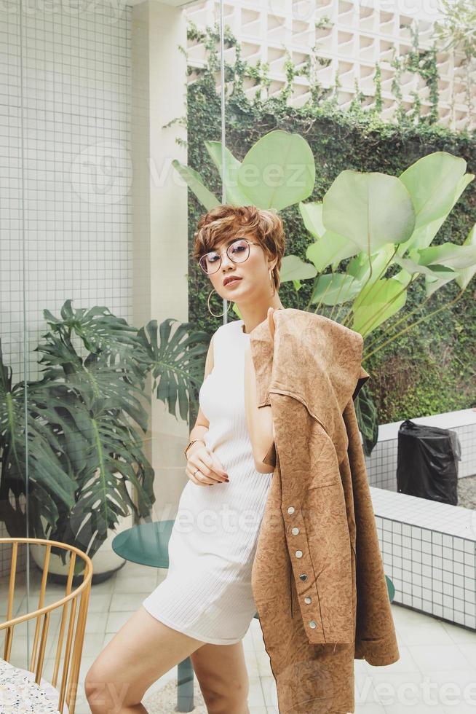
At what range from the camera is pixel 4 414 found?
184cm

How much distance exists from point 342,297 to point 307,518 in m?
1.52

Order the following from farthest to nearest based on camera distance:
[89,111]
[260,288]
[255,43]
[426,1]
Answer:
[426,1], [255,43], [89,111], [260,288]

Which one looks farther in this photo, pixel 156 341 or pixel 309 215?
pixel 309 215

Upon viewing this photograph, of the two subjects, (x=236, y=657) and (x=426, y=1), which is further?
(x=426, y=1)

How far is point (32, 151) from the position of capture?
1.79 metres

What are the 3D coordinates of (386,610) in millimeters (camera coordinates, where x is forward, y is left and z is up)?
(1241, -262, -446)

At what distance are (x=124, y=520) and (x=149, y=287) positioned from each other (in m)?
0.64

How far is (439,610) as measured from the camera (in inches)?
94.9

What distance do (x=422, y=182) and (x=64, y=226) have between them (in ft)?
3.44

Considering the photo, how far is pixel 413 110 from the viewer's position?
9.18ft

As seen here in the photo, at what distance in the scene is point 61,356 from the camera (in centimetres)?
184

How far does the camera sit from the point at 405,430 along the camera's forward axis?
9.45 ft

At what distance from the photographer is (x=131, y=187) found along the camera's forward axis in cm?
190

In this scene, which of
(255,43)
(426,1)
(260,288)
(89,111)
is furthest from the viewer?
(426,1)

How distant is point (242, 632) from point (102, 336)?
90cm

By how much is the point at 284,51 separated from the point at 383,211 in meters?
0.85

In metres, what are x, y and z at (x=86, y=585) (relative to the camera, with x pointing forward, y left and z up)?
(1.13, 0.24, -0.36)

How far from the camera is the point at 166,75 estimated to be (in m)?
1.93

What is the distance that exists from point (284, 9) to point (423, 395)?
1.55m

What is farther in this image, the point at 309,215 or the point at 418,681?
the point at 309,215

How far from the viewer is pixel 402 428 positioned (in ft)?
9.47

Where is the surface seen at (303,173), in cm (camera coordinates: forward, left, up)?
(209, -19, 54)
